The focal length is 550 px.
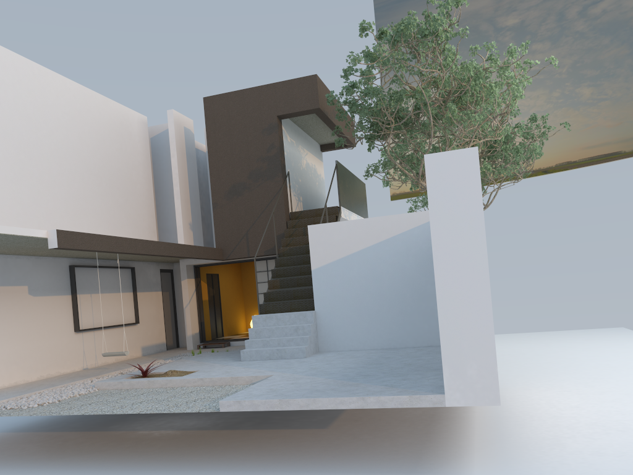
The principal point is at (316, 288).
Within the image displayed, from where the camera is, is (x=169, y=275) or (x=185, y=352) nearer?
(x=185, y=352)

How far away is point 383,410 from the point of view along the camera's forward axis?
800 centimetres

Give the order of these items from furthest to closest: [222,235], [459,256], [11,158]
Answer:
[222,235]
[11,158]
[459,256]

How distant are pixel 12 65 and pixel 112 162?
112 inches

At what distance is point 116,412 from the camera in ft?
20.3

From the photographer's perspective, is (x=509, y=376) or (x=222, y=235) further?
(x=222, y=235)

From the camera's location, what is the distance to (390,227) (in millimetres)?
9224

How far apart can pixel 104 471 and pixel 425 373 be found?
3823mm

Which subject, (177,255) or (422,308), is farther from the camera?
(177,255)

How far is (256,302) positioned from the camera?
1601cm

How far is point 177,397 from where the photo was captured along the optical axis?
268 inches

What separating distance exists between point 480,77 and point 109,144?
7.87m

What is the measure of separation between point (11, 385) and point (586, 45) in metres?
20.8

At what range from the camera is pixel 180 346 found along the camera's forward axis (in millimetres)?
14108

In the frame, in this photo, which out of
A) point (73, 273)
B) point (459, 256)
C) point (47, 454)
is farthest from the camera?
point (73, 273)

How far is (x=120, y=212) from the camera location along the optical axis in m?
12.2

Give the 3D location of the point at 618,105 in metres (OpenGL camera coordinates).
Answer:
(10.46, 6.36, -18.90)

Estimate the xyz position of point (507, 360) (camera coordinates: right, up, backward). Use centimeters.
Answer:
(411, -153, -1176)

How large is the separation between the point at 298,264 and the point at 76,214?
451 centimetres

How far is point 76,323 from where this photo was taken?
412 inches

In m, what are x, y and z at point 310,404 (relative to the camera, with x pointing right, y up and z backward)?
(-0.06, -1.15, -5.46)

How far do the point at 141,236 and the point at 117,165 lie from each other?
5.54ft

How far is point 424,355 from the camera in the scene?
314 inches
